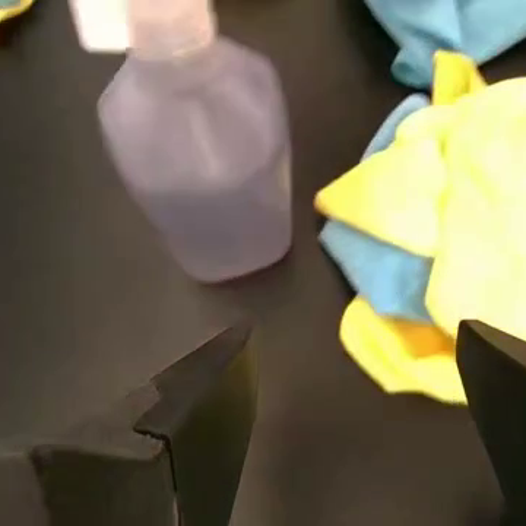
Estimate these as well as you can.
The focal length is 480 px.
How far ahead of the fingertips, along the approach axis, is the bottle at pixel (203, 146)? Roughly 12.6 centimeters ahead of the tips.
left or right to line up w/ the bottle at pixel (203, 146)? It's left for the bottle at pixel (203, 146).
